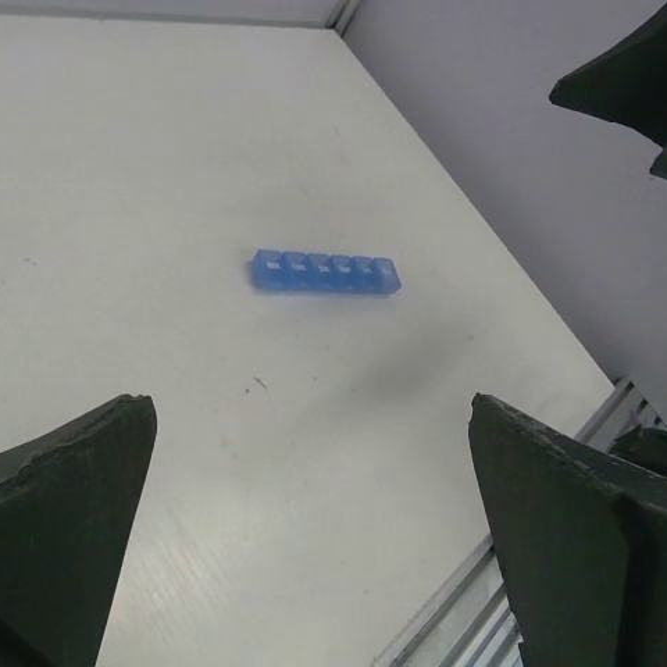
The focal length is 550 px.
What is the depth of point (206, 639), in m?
0.364
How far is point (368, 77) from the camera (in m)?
0.846
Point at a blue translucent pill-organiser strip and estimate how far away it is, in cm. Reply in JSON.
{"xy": [277, 271], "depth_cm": 52.5}
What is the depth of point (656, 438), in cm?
48.6
